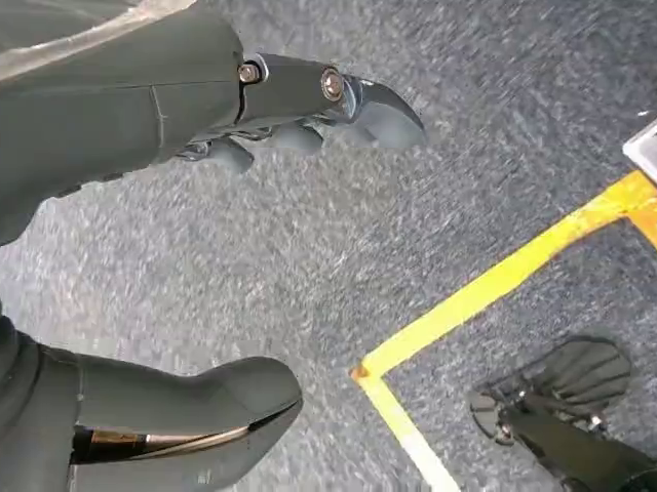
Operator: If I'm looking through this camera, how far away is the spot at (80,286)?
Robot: 1204 millimeters
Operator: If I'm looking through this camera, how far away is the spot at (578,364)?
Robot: 672 millimeters
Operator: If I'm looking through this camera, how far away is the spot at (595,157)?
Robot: 631 millimeters
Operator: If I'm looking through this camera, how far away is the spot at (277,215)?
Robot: 872 millimeters
